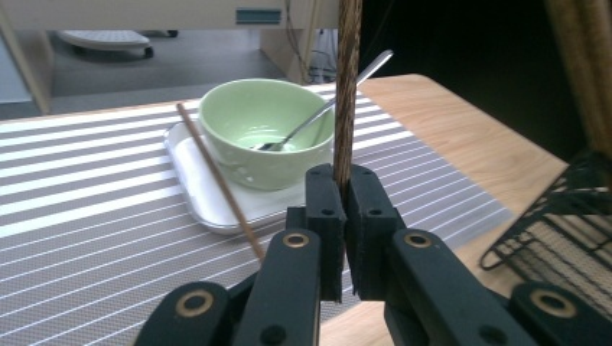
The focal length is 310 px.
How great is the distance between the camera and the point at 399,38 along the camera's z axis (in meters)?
1.352

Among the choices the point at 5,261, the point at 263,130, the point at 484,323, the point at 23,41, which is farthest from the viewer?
the point at 23,41

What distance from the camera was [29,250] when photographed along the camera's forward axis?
0.216 meters

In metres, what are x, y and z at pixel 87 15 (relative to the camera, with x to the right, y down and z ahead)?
(-0.775, -0.559, 1.097)

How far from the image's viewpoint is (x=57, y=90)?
134.7cm

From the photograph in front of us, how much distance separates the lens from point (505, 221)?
317mm

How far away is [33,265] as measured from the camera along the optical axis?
0.684 feet

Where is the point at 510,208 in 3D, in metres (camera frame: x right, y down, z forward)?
(0.219, 0.038, 0.334)

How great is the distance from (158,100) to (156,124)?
3.982ft

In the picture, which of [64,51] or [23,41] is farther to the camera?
[64,51]

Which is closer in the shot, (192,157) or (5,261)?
(5,261)

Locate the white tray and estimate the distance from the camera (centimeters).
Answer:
(195, 169), 29.6 centimeters

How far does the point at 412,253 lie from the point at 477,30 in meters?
1.298

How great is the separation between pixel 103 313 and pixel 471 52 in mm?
1308

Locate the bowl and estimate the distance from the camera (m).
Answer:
(253, 133), 0.321 m

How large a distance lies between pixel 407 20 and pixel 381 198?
1.437 meters

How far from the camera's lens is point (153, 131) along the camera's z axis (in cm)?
33.1

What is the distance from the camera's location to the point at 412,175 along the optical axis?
349mm

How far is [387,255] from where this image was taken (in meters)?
0.076
